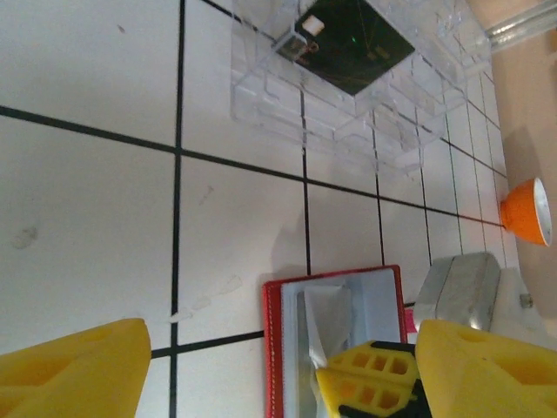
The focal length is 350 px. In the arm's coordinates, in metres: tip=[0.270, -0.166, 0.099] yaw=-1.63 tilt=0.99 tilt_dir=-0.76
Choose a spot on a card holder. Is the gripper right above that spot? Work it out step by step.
Card holder: at (335, 300)
Spot straight below the gripper: (142, 318)
Error right in the picture ≈ 0.127 m
Error up in the picture ≈ 0.006 m
Picture right, in the arm's axes = (cos(yaw), sin(yaw)) = (cos(-1.63), sin(-1.63)) = (-0.059, -0.998)
Picture up, in the arm's axes = (-sin(yaw), cos(yaw)) = (0.998, -0.059)
Move = error right × picture right + error up × picture up = 0.127 × (-0.059, -0.998) + 0.006 × (0.998, -0.059) = (-0.002, -0.127) m
New position = tip + move = (0.270, -0.166) + (-0.002, -0.127) = (0.268, -0.293) m
Distance to move = √((-0.002)² + (-0.127)²) = 0.127 m
Lined up (within 0.02 m)? 0.127 ≥ 0.02, so no
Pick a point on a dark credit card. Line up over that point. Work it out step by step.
Dark credit card: at (352, 39)
Spot straight below the gripper: (142, 318)
Error right in the picture ≈ 0.088 m
Error up in the picture ≈ 0.160 m
Picture right, in the arm's axes = (cos(yaw), sin(yaw)) = (cos(-1.63), sin(-1.63)) = (-0.059, -0.998)
Picture up, in the arm's axes = (-sin(yaw), cos(yaw)) = (0.998, -0.059)
Move = error right × picture right + error up × picture up = 0.088 × (-0.059, -0.998) + 0.160 × (0.998, -0.059) = (0.154, -0.097) m
New position = tip + move = (0.270, -0.166) + (0.154, -0.097) = (0.424, -0.263) m
Distance to move = √(0.154² + (-0.097)²) = 0.182 m
Lined up before the move (within 0.02 m)? 0.182 ≥ 0.02, so no
